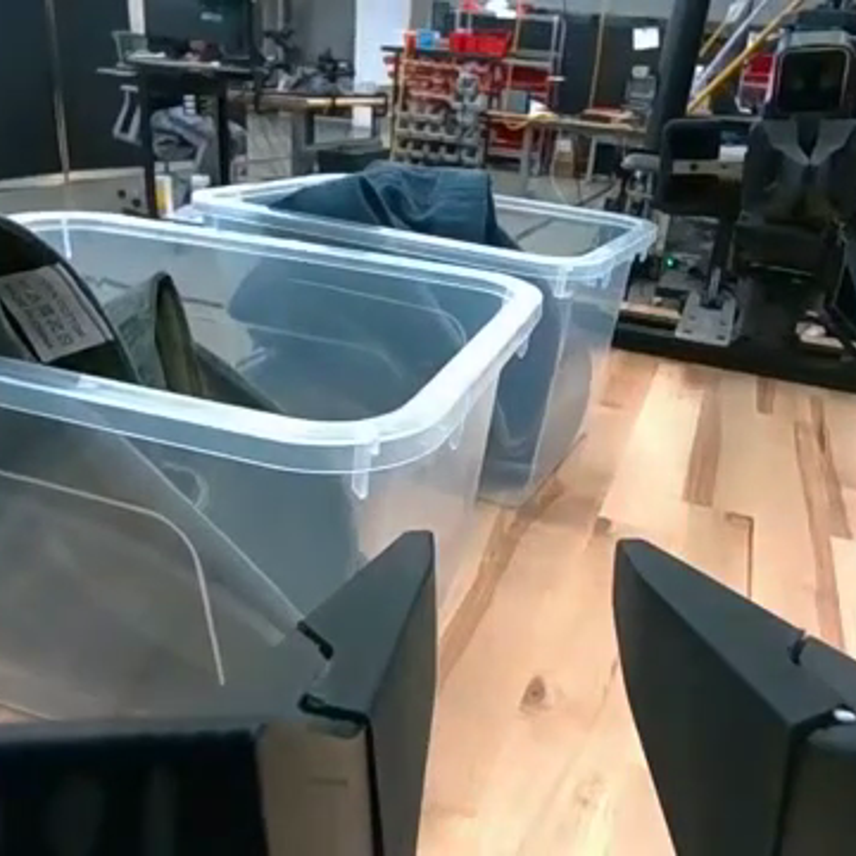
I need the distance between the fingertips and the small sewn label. 19.8 centimetres
